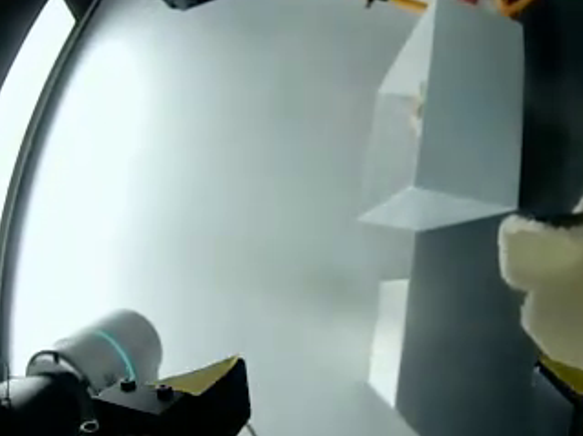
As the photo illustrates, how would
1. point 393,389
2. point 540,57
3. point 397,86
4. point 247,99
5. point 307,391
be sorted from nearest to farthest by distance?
1. point 540,57
2. point 397,86
3. point 393,389
4. point 307,391
5. point 247,99

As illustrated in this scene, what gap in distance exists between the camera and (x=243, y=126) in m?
1.761

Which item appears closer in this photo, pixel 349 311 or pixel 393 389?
pixel 393 389

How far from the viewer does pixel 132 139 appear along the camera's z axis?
5.767 ft

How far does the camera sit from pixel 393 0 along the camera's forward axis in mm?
1311

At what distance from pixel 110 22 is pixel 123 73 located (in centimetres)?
40.3

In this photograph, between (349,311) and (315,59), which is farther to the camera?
(315,59)

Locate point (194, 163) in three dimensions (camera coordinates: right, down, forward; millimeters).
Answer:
(-453, -248, 1737)

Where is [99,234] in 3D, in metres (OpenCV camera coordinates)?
(-0.927, 0.068, 1.685)

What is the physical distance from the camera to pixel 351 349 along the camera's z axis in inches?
63.39

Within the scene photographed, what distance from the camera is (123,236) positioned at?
1684mm

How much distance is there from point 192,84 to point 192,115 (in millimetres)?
169

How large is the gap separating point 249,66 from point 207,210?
0.727 m

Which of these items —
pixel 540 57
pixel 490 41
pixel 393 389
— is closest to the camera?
pixel 540 57

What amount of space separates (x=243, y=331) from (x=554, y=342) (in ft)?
5.014

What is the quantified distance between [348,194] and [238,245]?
0.534 m

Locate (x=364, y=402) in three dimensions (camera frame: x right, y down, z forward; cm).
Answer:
(29.3, 82.9, 157.6)

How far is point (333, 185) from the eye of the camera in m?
1.718

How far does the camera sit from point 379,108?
0.798 m

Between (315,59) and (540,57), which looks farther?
(315,59)

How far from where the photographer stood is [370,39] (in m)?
1.835

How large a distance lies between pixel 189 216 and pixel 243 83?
677mm

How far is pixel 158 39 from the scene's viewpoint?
72.76 inches
